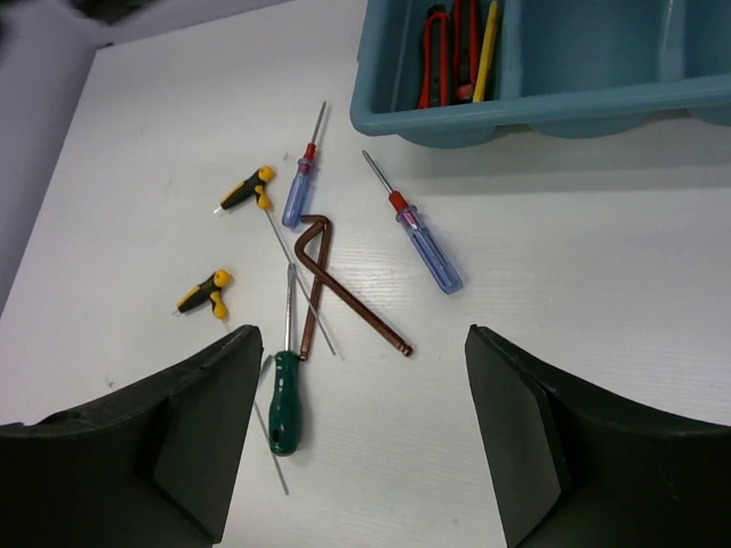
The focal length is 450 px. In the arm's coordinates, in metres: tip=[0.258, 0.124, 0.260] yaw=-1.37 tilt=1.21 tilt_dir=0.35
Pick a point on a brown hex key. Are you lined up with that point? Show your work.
Brown hex key: at (326, 280)
Where the gripper would land, going straight down: (487, 389)
Error right in the picture ≈ -0.149 m
Error up in the picture ≈ 0.113 m
Picture right, in the arm's axes = (cos(yaw), sin(yaw)) = (cos(-1.37), sin(-1.37)) = (0.199, -0.980)
Picture up, in the arm's axes = (-sin(yaw), cos(yaw)) = (0.980, 0.199)
Move = error right · picture right + error up · picture up = -0.149 · (0.199, -0.980) + 0.113 · (0.980, 0.199) = (0.081, 0.169) m
Target = tip + move = (0.258, 0.124) + (0.081, 0.169) = (0.339, 0.293) m
Length of the move = √(0.081² + 0.169²) = 0.187 m
Lined up (within 0.02 m)? 0.187 ≥ 0.02, so no
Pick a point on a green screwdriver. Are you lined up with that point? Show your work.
Green screwdriver: at (286, 402)
Where the gripper would land, going straight down: (487, 389)
Error right in the picture ≈ -0.184 m
Error up in the picture ≈ -0.007 m
Picture right, in the arm's axes = (cos(yaw), sin(yaw)) = (cos(-1.37), sin(-1.37)) = (0.199, -0.980)
Picture up, in the arm's axes = (-sin(yaw), cos(yaw)) = (0.980, 0.199)
Move = error right · picture right + error up · picture up = -0.184 · (0.199, -0.980) + (-0.007) · (0.980, 0.199) = (-0.043, 0.179) m
Target = tip + move = (0.258, 0.124) + (-0.043, 0.179) = (0.215, 0.303) m
Length of the move = √((-0.043)² + 0.179²) = 0.184 m
Lined up (within 0.02 m)? 0.184 ≥ 0.02, so no
